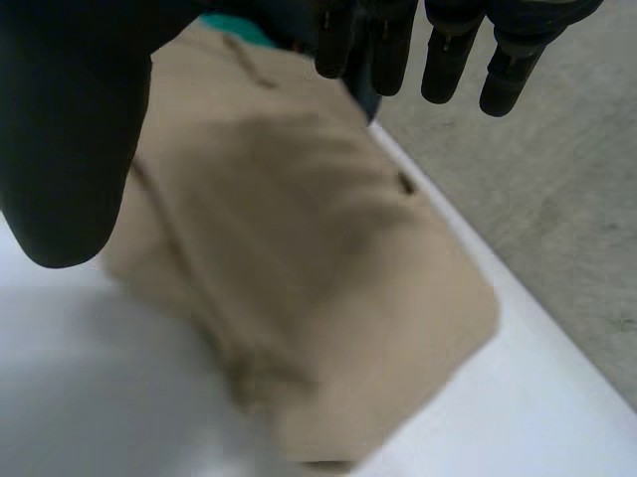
Q: What's the camera depth reading for point [458, 205]?
A: ~71.3 centimeters
Q: Depth of point [453, 182] from the viewer?
A: ~72.2 centimeters
Q: In this image, is point [575, 207] over 100 centimeters away from the camera?
A: No
Q: Which of point [558, 348] and point [410, 117] is at the front, depth-wise?
A: Point [558, 348]
Q: What's the depth of point [569, 101] in this frame?
A: ~61.2 centimeters
Q: How far does point [575, 207] sit from point [558, 348]?
A: ~22.6 centimeters
Q: What is the depth value of point [543, 251]?
A: ~62.1 centimeters
